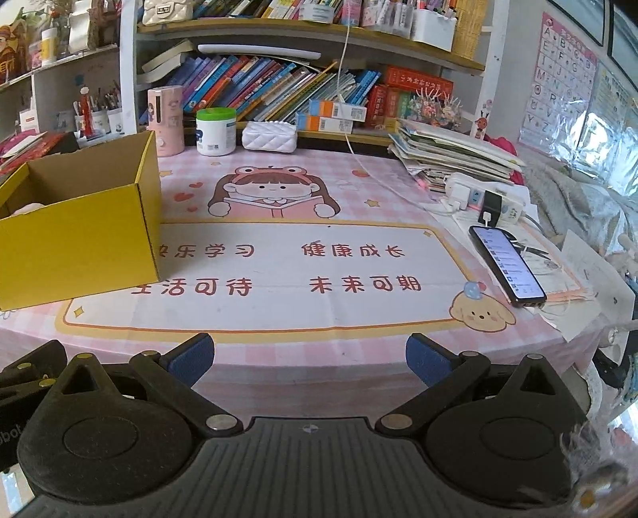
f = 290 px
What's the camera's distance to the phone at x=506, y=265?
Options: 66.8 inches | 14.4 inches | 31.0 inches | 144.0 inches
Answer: 14.4 inches
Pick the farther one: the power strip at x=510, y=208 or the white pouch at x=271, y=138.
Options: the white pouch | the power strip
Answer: the white pouch
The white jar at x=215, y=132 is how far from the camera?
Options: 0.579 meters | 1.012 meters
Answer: 0.579 meters
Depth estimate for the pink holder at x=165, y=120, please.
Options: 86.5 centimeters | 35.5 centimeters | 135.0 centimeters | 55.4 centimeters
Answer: 55.4 centimeters
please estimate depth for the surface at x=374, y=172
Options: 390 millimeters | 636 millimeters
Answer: 636 millimeters
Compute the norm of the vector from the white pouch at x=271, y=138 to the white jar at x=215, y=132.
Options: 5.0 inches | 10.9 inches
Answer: 5.0 inches
